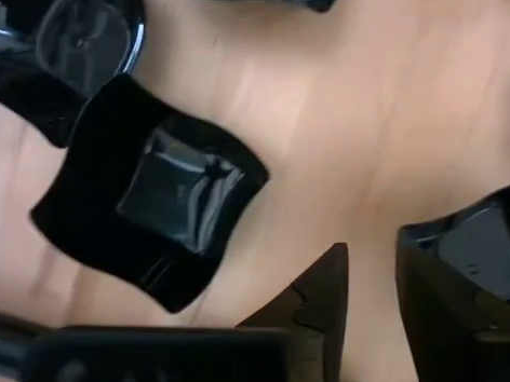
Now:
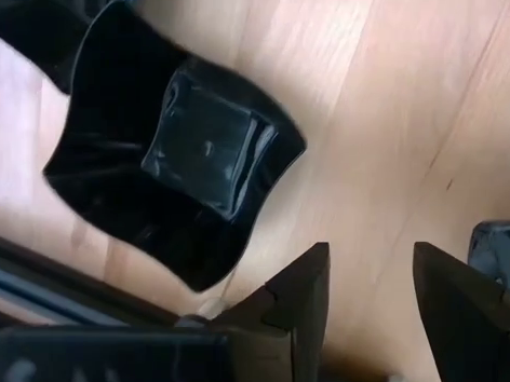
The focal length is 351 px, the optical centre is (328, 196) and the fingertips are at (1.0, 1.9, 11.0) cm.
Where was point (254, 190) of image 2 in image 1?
[222, 224]
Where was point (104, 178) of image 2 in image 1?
[88, 216]
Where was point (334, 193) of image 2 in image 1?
[288, 223]
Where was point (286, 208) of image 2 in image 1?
[250, 240]
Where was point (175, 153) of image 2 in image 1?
[149, 196]
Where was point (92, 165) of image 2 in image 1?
[78, 204]
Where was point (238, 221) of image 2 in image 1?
[207, 252]
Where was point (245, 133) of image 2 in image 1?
[214, 175]
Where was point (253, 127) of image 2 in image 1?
[224, 168]
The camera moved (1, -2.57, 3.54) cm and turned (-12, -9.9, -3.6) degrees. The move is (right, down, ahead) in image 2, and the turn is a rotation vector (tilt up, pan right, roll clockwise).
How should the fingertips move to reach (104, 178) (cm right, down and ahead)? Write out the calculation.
Match in image 1: (88, 216)
Lens distortion: small
Corrected for the turn = (88, 216) rotated by (12, 9.9, 3.6) degrees = (167, 131)
Shift in x = 167 - 104 = 63 px
Pixels from centre = 167 - 328 = -161 px
Depth = (focal length × move right - pixels from centre × move ahead) / shift = (351 × 1 - (-161) × 3.54) / 63 = (351 - (-569.94)) / 63 = 920.94 / 63 = 14.6 cm
Right of the camera = (x - centre x) × depth / focal length = (104 - 328) × 14.6 / 351 = -9.3 cm
Down from the camera = (y - centre y) × depth / focal length = (178 - 196) × 14.6 / 351 = -0.7 cm
Offset = (right, down, depth) - fingertips = (-9.3, -0.7, 14.6) - (1.0, 1.9, 11.0) = (-10.3, -2.6, 3.6) cm
Would closing now pinch that exact spot? no
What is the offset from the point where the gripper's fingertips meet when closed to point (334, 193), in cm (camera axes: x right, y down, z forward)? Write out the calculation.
Match in image 1: (288, 223)
Lens distortion: small
Corrected for the turn = (288, 223) rotated by (12, 9.9, 3.6) degrees = (350, 148)
Shift in y = 148 - 193 = -45 px
Pixels from centre = 148 - 196 = -48 px
Depth = (focal length × move down - pixels from centre × move ahead) / shift = (351 × (-2.57) - (-48) × 3.54) / (-45) = (-902.07 - (-169.92)) / (-45) = -732.15 / (-45) = 16.3 cm
Right of the camera = (x - centre x) × depth / focal length = (334 - 328) × 16.3 / 351 = 0.3 cm
Down from the camera = (y - centre y) × depth / focal length = (193 - 196) × 16.3 / 351 = -0.1 cm
Offset = (right, down, depth) - fingertips = (0.3, -0.1, 16.3) - (1.0, 1.9, 11.0) = (-0.7, -2.0, 5.3) cm
Would closing now pinch that exact spot? no
